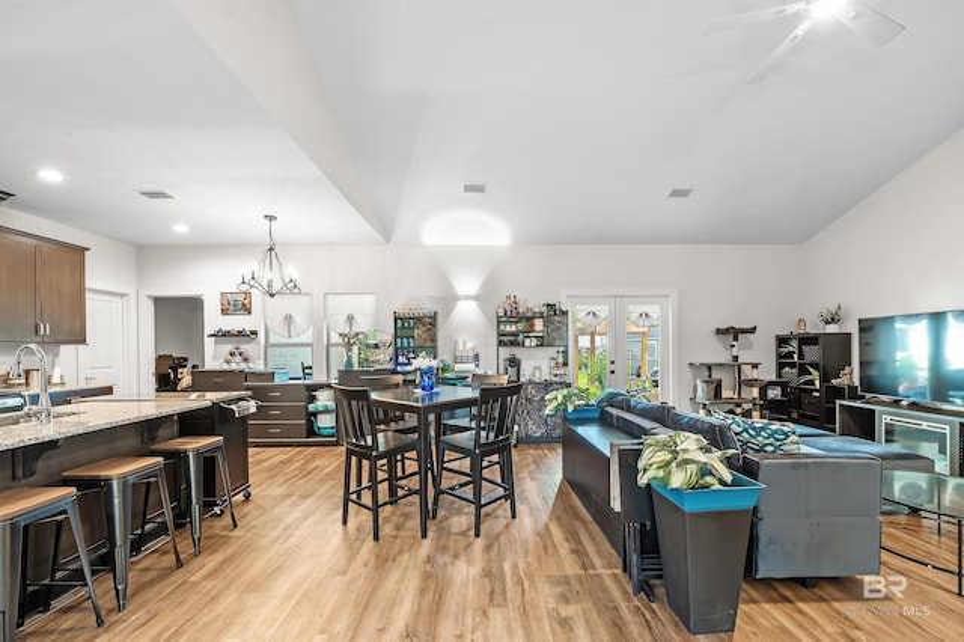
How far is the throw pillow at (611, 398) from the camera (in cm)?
433.2
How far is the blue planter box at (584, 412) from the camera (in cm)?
419.5
